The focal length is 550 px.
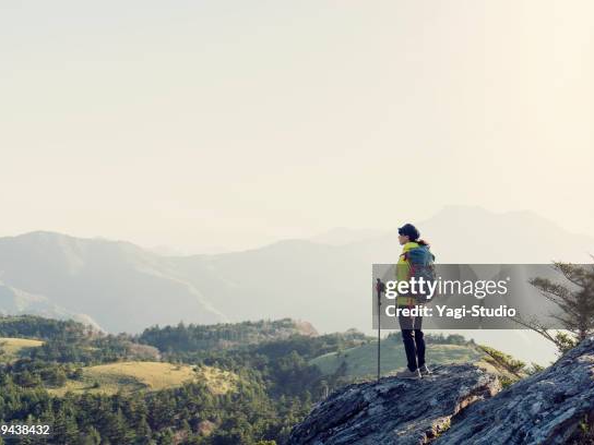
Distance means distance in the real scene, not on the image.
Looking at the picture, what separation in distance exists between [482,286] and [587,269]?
7.54 meters

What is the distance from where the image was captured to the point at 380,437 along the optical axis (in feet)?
42.8

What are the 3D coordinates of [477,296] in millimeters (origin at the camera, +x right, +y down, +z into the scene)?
(10032, 4092, 30085)

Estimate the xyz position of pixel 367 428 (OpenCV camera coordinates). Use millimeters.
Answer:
(1807, 5261, 13945)

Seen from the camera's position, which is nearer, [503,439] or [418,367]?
[503,439]

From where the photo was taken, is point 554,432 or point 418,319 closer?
point 554,432

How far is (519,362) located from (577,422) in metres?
17.7

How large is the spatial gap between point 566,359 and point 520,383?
126 cm

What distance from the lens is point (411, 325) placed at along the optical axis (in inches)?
596

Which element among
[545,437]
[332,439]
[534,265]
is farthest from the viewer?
[534,265]

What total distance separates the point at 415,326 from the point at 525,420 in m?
5.22

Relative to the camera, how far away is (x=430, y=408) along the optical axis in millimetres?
13558

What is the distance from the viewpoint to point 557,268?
3448 centimetres

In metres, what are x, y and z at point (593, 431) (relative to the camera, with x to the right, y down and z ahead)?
(5.43, 3.83, 9.88)

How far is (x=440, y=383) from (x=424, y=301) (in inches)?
87.0

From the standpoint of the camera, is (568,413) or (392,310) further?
(392,310)

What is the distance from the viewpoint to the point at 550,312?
35.7 metres

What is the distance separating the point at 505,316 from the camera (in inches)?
1362

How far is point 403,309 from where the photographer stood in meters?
15.1

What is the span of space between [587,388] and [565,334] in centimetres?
2523

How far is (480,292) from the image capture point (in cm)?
3019

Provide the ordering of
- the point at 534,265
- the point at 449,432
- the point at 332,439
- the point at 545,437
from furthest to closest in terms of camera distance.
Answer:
the point at 534,265 → the point at 332,439 → the point at 449,432 → the point at 545,437

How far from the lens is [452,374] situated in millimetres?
15178
